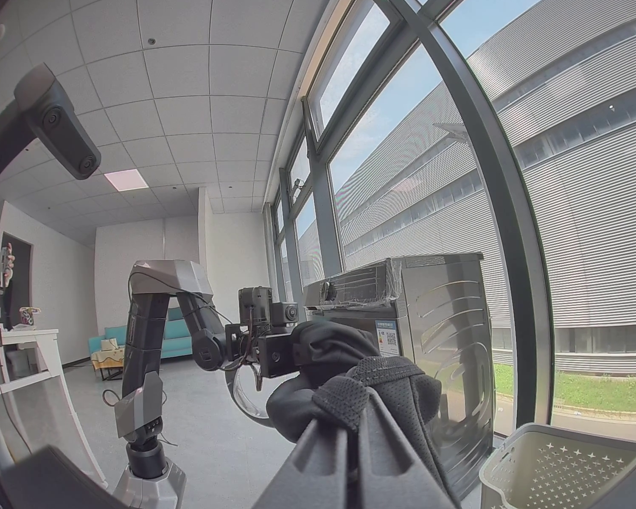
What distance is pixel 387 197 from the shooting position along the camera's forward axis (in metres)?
1.266

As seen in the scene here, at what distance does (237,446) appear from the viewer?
1.030 metres

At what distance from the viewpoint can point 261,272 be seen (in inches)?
186.90

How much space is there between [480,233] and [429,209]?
0.992 feet

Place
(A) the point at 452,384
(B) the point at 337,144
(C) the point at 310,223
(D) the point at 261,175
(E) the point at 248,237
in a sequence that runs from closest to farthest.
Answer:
1. (A) the point at 452,384
2. (B) the point at 337,144
3. (C) the point at 310,223
4. (D) the point at 261,175
5. (E) the point at 248,237

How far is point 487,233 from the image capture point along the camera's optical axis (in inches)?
25.31

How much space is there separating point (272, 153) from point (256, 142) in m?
0.345

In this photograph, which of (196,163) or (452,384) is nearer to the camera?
(452,384)

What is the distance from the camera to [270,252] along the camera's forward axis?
480.1 cm

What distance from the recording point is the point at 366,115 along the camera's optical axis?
1445 mm

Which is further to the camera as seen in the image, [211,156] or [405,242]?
[211,156]

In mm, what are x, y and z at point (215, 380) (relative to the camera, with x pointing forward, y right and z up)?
(2411, -1331, -1528)

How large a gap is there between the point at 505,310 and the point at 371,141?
4.345 ft

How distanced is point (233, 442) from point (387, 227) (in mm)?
1672

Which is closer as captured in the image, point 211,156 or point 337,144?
point 337,144

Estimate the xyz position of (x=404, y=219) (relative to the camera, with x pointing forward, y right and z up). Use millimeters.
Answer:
(1114, 459, 196)

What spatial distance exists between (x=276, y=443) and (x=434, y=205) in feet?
5.181

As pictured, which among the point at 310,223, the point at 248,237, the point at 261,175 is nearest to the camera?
the point at 310,223

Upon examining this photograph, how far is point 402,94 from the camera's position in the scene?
1066mm

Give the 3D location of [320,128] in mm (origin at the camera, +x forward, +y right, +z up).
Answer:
(2178, 0, 1335)

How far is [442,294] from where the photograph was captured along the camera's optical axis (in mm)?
471

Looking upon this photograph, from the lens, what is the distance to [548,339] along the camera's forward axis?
0.398 m

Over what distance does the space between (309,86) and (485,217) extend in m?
2.398
